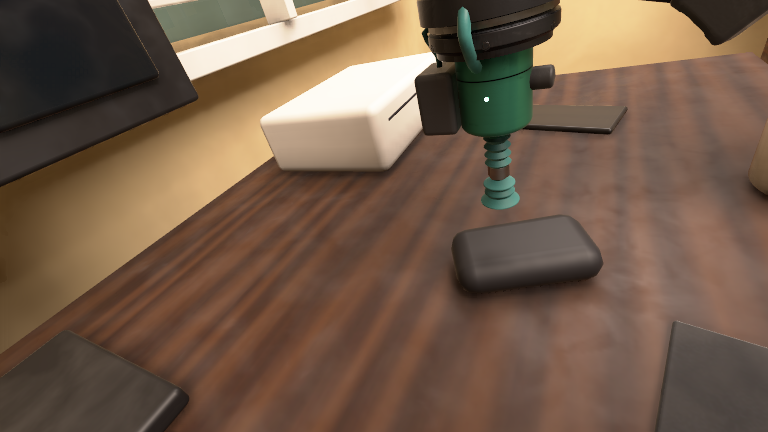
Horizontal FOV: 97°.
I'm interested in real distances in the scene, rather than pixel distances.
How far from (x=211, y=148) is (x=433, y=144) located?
2.164 feet

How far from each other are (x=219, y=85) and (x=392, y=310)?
87.9cm

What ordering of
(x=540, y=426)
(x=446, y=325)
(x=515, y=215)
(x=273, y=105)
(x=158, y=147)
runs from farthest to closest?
(x=273, y=105) > (x=158, y=147) > (x=515, y=215) > (x=446, y=325) > (x=540, y=426)

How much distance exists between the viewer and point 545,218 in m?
0.263

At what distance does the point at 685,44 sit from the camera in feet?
6.737

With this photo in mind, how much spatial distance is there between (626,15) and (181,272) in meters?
2.748

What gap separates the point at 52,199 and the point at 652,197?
35.42 inches

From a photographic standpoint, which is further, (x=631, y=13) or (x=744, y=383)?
(x=631, y=13)

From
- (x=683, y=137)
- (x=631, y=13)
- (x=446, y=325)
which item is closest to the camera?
(x=446, y=325)

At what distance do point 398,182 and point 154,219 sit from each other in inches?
25.58

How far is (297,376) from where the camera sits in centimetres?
23.2

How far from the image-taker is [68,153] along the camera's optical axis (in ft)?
0.703

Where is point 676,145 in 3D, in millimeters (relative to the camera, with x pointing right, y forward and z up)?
(299, 347, 72)

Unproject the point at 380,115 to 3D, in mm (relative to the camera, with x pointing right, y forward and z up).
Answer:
(-4, 415, 123)

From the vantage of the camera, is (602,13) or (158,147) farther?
(602,13)

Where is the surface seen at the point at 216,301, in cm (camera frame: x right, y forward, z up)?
(-15.7, 31.8, -8.0)

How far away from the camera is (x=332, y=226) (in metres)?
0.376

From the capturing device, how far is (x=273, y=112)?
498 millimetres

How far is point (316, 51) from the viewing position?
1.217m

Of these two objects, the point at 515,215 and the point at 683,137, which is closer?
the point at 515,215

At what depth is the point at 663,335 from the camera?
19.7 centimetres

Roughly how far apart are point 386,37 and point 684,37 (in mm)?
1843

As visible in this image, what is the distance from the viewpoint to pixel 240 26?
3.082 feet
